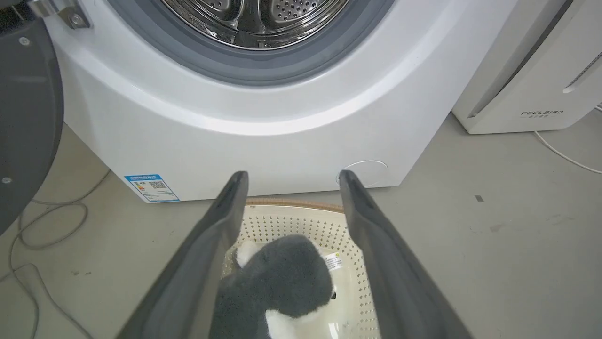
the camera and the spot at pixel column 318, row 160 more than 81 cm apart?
No
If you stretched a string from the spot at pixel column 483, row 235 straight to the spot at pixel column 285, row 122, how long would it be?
53.1 cm
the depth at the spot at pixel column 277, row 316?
31.6 cm
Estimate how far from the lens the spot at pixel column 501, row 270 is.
47.2 cm
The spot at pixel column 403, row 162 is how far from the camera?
48.7 cm
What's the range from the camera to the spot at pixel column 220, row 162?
43.6 cm
